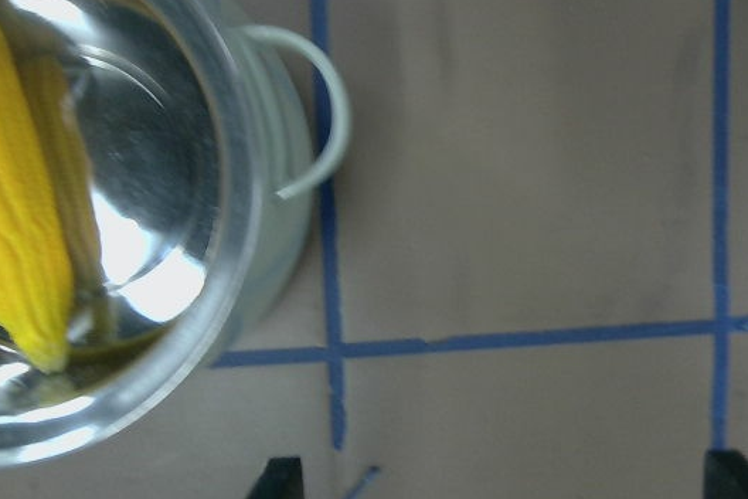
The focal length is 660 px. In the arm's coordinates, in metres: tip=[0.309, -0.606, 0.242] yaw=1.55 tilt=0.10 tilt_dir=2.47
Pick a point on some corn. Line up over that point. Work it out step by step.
Corn: at (33, 285)
Going straight down, the gripper lands at: (449, 317)
Error right in the picture ≈ -0.197 m
Error up in the picture ≈ 0.035 m
Picture right, in the arm's axes = (cos(yaw), sin(yaw)) = (cos(1.55), sin(1.55)) = (0.021, 1.000)
Picture up, in the arm's axes = (-sin(yaw), cos(yaw)) = (-1.000, 0.021)
Move = error right × picture right + error up × picture up = -0.197 × (0.021, 1.000) + 0.035 × (-1.000, 0.021) = (-0.039, -0.196) m
Target = tip + move = (0.309, -0.606) + (-0.039, -0.196) = (0.270, -0.802) m
Length of the move = √((-0.039)² + (-0.196)²) = 0.200 m
Already lined up (within 0.02 m)? 0.200 ≥ 0.02, so no
